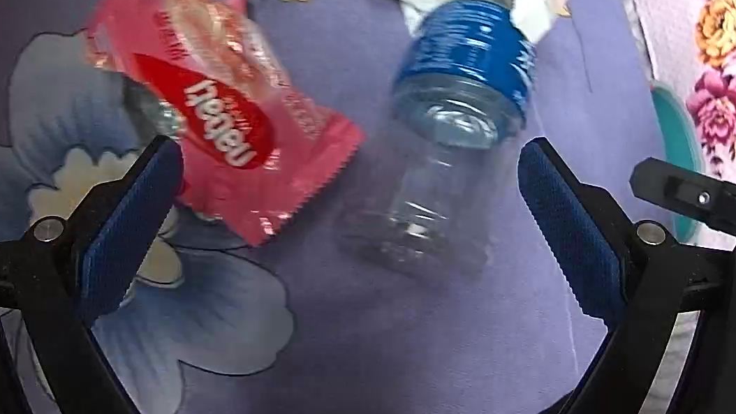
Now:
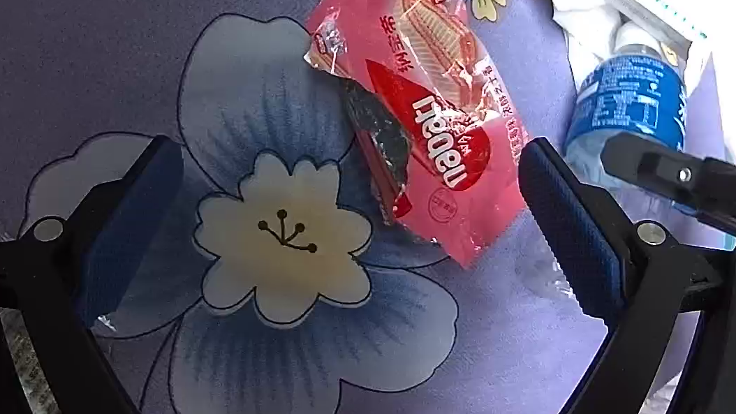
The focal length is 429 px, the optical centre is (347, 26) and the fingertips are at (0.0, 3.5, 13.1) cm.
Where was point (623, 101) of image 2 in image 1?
[447, 44]
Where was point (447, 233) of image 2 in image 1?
[232, 210]
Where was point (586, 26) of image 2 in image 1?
out of view
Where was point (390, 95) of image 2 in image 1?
[162, 84]
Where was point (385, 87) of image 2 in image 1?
[155, 77]
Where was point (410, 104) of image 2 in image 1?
[182, 89]
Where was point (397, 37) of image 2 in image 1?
[171, 29]
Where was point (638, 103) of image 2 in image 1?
[464, 46]
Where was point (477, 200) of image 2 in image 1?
[271, 177]
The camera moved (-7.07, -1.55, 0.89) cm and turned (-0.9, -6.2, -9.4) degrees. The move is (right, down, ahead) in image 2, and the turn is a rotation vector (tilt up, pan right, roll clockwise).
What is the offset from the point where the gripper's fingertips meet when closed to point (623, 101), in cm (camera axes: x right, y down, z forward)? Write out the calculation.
Same point in image 1: (447, 44)
Lens distortion: too large to triangulate
Depth by eye ~ 16.5 cm
Right of the camera ~ 12.6 cm
Down from the camera ~ 3.5 cm
From the fingertips = (right, down, depth) - fingertips = (12.6, 3.5, 16.5) - (0.0, 3.5, 13.1) = (12.6, 0.0, 3.4) cm
Between the fingers? no
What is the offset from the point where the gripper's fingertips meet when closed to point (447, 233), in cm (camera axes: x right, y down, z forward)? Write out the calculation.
Same point in image 1: (232, 210)
Lens distortion: too large to triangulate
Depth by eye ~ 13.5 cm
Right of the camera ~ 3.5 cm
Down from the camera ~ 7.3 cm
From the fingertips = (right, down, depth) - fingertips = (3.5, 7.3, 13.5) - (0.0, 3.5, 13.1) = (3.5, 3.8, 0.4) cm
Between the fingers? no
